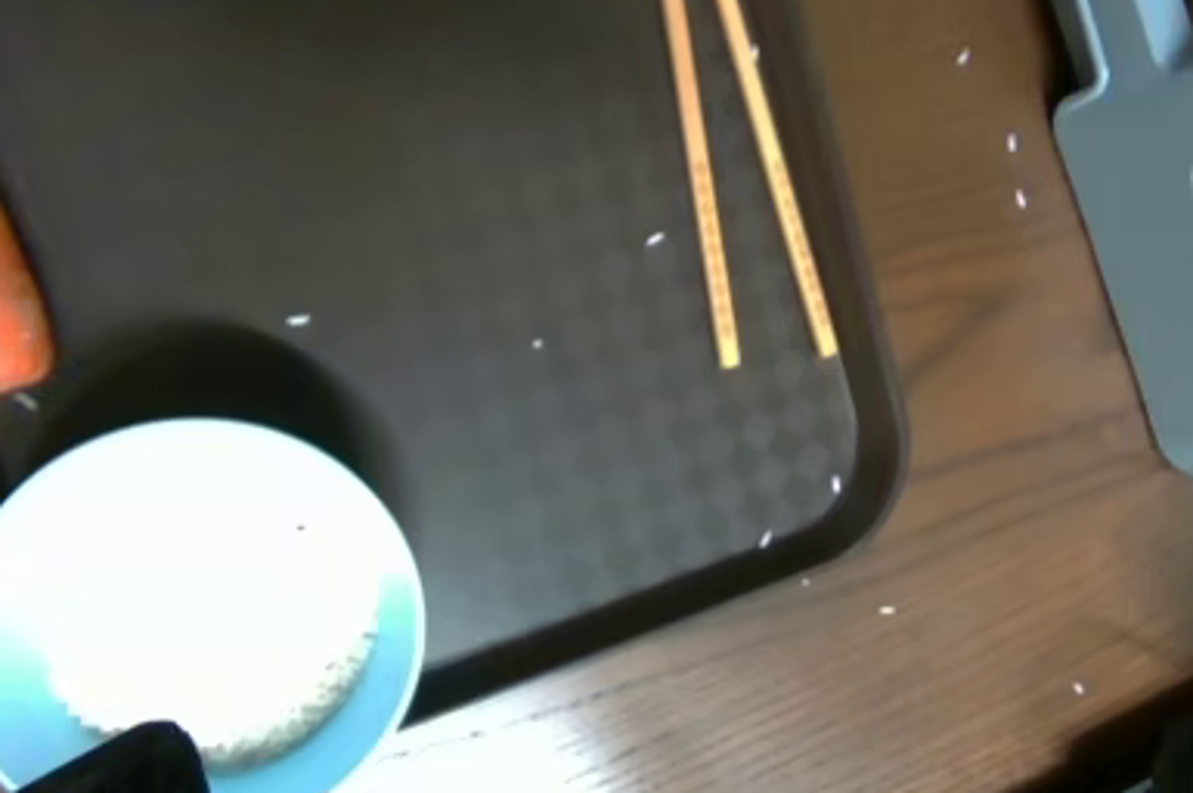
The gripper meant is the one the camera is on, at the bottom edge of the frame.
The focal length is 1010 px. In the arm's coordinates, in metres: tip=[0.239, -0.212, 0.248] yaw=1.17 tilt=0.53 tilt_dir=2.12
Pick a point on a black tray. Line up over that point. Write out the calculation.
Black tray: pixel (299, 66)
Where the gripper would land: (431, 489)
Error right in the picture ≈ -0.041 m
Error up in the picture ≈ 0.135 m
Picture right, in the arm's axes = (cos(yaw), sin(yaw)) = (cos(1.17), sin(1.17)) = (0.390, 0.921)
Picture up, in the arm's axes = (-sin(yaw), cos(yaw)) = (-0.921, 0.390)
Move = error right × picture right + error up × picture up = -0.041 × (0.390, 0.921) + 0.135 × (-0.921, 0.390) = (-0.140, 0.015) m
New position = tip + move = (0.239, -0.212) + (-0.140, 0.015) = (0.099, -0.197) m
Distance to move = √((-0.140)² + 0.015²) = 0.141 m
Lined up already (within 0.02 m)? 0.141 ≥ 0.02, so no
